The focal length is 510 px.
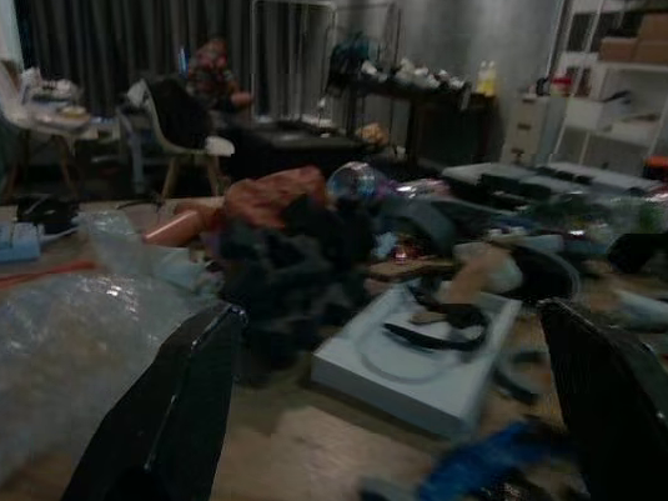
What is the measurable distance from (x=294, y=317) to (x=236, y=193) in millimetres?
216

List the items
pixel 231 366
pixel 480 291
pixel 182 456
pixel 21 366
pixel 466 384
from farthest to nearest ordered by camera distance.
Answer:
pixel 480 291 → pixel 466 384 → pixel 21 366 → pixel 231 366 → pixel 182 456

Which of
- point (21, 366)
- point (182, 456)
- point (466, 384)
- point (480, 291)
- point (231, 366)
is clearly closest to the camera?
point (182, 456)

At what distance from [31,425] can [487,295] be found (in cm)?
35.1

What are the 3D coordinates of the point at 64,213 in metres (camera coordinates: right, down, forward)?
(-0.319, -0.045, 0.611)

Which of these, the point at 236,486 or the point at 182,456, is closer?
the point at 182,456

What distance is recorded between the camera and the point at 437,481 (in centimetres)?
27.7

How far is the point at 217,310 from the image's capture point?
104mm

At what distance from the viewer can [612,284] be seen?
21.17 inches

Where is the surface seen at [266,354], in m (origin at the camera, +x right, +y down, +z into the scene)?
(-0.049, 0.075, 0.371)

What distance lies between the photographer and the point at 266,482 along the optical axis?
0.262 meters

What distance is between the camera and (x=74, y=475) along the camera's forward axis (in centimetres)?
6.9

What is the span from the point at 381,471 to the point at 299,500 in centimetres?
5.1

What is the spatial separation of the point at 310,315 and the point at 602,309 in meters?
0.288

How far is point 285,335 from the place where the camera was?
36.0 cm

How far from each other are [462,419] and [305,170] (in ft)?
1.190

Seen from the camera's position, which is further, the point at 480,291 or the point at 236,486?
the point at 480,291

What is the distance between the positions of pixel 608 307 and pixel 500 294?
0.103 metres

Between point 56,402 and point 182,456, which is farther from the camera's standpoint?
point 56,402

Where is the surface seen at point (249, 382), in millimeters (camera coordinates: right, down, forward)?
(-57, 90, 346)

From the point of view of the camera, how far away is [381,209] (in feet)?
1.988

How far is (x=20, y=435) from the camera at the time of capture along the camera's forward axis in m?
0.235

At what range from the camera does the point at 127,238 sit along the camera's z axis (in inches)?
15.43
